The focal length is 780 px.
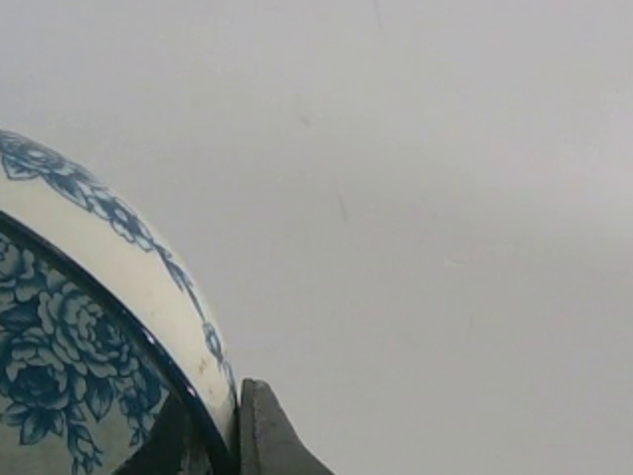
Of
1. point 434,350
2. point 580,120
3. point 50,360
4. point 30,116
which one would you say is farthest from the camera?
point 434,350

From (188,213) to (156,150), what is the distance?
33mm

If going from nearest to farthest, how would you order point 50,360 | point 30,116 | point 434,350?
point 50,360, point 30,116, point 434,350

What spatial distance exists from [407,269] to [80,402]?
0.779 ft

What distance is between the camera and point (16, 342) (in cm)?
16.0

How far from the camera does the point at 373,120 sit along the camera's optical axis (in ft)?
1.104

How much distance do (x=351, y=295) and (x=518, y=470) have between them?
0.176 m

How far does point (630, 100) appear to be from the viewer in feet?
1.159

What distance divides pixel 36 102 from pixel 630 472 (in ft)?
1.326

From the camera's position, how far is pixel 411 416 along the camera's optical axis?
0.433m

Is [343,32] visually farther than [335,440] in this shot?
No

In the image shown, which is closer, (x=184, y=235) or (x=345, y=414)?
(x=184, y=235)

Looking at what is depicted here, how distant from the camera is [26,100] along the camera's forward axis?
30.4 cm

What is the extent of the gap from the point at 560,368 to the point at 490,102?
16.6 centimetres

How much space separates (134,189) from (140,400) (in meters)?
0.188

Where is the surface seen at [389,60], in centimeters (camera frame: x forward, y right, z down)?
(32.4, 2.7, -7.0)

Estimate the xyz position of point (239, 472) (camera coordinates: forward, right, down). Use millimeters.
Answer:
(101, -10, 31)

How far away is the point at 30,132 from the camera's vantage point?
31.0 cm

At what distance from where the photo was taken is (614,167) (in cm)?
37.0

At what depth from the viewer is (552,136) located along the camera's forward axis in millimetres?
356

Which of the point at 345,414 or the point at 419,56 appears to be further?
the point at 345,414

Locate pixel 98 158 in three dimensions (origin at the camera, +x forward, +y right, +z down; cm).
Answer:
(32.2, -9.1, -3.3)

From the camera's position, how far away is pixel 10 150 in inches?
4.58
